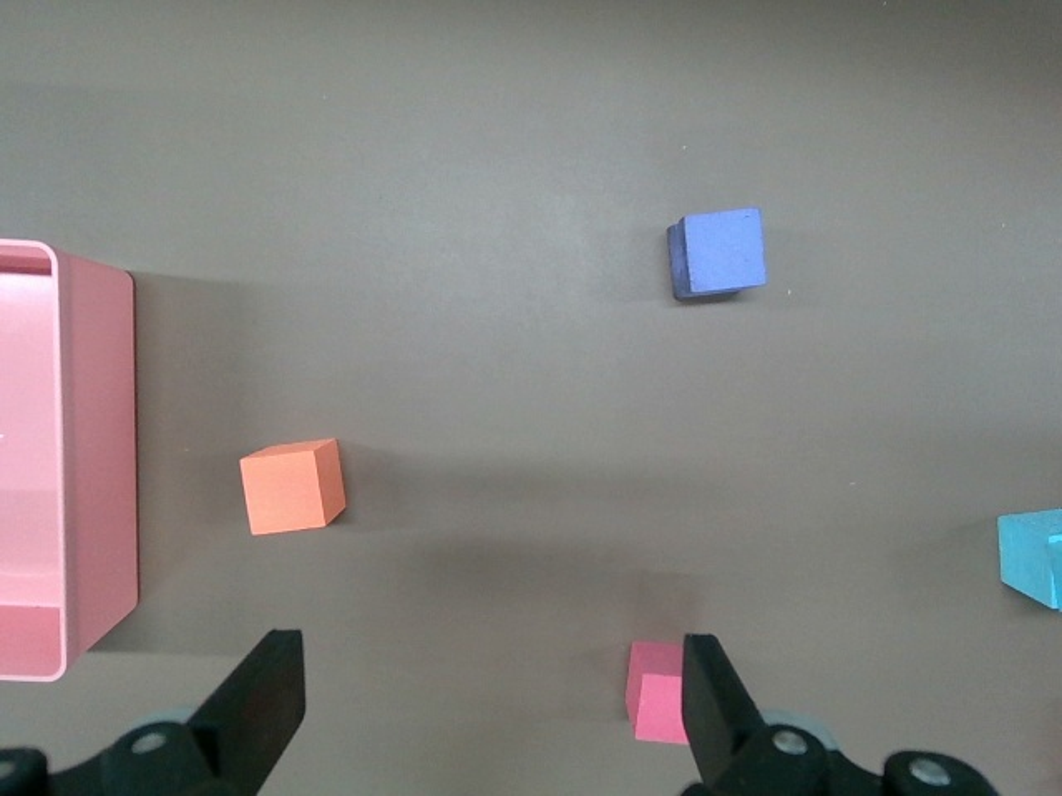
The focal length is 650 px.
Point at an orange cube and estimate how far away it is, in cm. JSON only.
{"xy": [296, 488], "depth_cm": 49.9}
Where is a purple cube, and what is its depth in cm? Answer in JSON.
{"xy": [719, 254], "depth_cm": 48.3}
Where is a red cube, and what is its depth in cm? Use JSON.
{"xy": [659, 694], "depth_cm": 52.1}
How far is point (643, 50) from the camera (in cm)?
52.4
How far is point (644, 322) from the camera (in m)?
0.548
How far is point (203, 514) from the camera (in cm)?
56.3
